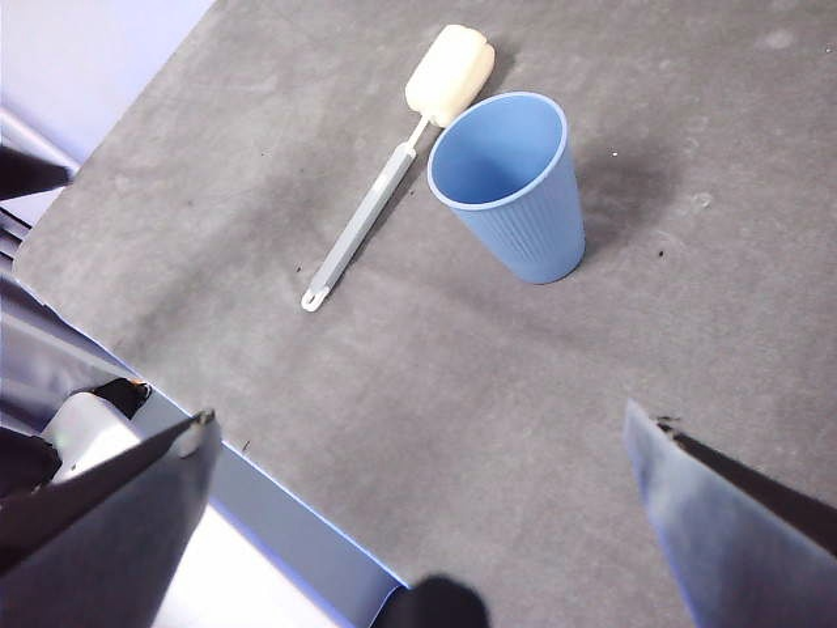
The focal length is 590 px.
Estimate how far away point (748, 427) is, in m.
0.310
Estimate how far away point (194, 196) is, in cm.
64.8
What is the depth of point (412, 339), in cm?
43.2
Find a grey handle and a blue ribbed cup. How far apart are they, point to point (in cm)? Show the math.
Grey handle: pixel (338, 258), depth ≈ 49.4 cm
Blue ribbed cup: pixel (501, 170), depth ≈ 38.8 cm
Gap in the image plane ≈ 13.3 cm
Depth gap = 49.4 − 38.8 = 10.6 cm
Distance = √(gap in the image plane² + depth gap²) = √(13.3² + 10.6²) = 17.0 cm
